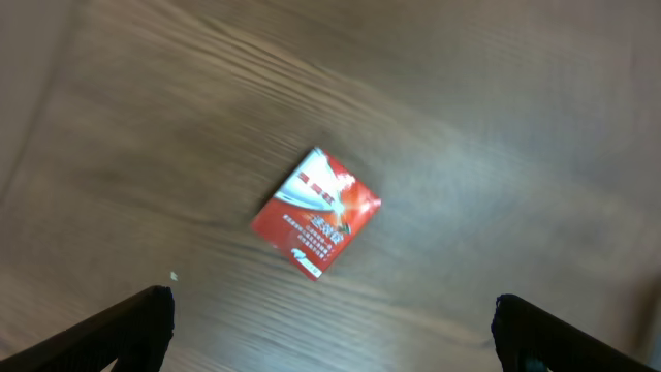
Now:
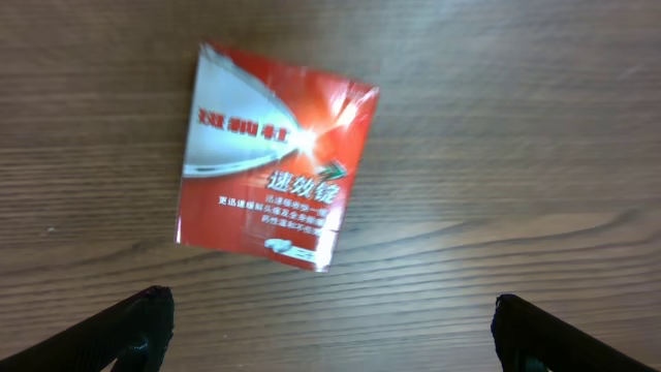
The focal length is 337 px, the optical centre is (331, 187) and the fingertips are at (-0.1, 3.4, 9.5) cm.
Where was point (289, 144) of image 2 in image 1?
[331, 206]
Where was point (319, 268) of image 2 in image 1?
[312, 277]
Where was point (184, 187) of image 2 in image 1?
[270, 201]
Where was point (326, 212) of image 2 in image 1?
[331, 248]
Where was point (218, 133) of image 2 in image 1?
[303, 185]
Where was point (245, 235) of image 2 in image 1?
[285, 240]
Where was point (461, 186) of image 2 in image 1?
[402, 277]
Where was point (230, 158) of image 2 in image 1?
[301, 198]
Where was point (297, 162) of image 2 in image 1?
[330, 216]
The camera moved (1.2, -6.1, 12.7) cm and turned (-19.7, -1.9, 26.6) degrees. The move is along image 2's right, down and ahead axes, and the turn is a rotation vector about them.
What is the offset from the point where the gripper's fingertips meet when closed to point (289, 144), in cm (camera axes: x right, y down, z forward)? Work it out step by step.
Match in image 1: (331, 206)
Lens distortion: small
Without the rotation = (331, 206) rotated by (19.7, 1.9, -26.6) degrees = (324, 87)
Shift in y = 87 - 144 = -57 px
Pixels from centre = 87 - 187 = -100 px
Depth = (focal length * move down - pixels from centre * move ahead) / shift = (337 * (-6.1) - (-100) * 12.7) / (-57) = (-2055.7 - (-1270)) / (-57) = -785.7 / (-57) = 13.8 cm
Right of the camera = (x - centre x) * depth / focal length = (289 - 331) * 13.8 / 337 = -1.7 cm
Down from the camera = (y - centre y) * depth / focal length = (144 - 187) * 13.8 / 337 = -1.8 cm
Offset = (right, down, depth) - fingertips = (-1.7, -1.8, 13.8) - (-0.1, 3.4, 9.5) = (-1.6, -5.2, 4.3) cm
Would closing now pinch that exact spot? no
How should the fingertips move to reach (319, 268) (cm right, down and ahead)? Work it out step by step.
Match in image 1: (312, 277)
Lens distortion: small
Without the rotation = (312, 277) rotated by (19.7, 1.9, -26.6) degrees = (338, 159)
Shift in y = 159 - 268 = -109 px
Pixels from centre = 159 - 187 = -28 px
Depth = (focal length * move down - pixels from centre * move ahead) / shift = (337 * (-6.1) - (-28) * 12.7) / (-109) = (-2055.7 - (-355.6)) / (-109) = -1700.1 / (-109) = 15.6 cm
Right of the camera = (x - centre x) * depth / focal length = (319 - 331) * 15.6 / 337 = -0.6 cm
Down from the camera = (y - centre y) * depth / focal length = (268 - 187) * 15.6 / 337 = 3.7 cm
Offset = (right, down, depth) - fingertips = (-0.6, 3.7, 15.6) - (-0.1, 3.4, 9.5) = (-0.5, 0.3, 6.1) cm
Would closing now pinch that exact spot? no
